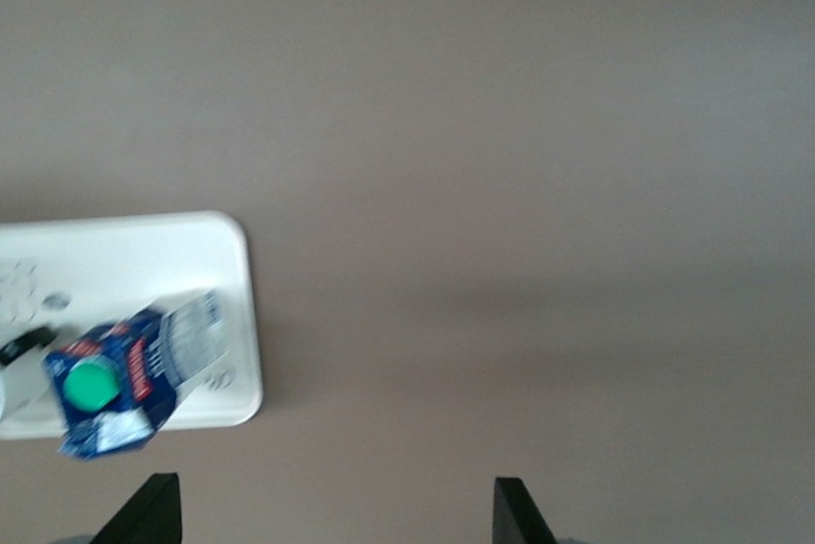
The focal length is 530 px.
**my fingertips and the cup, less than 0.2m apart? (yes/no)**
No

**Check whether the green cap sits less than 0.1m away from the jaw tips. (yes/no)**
No

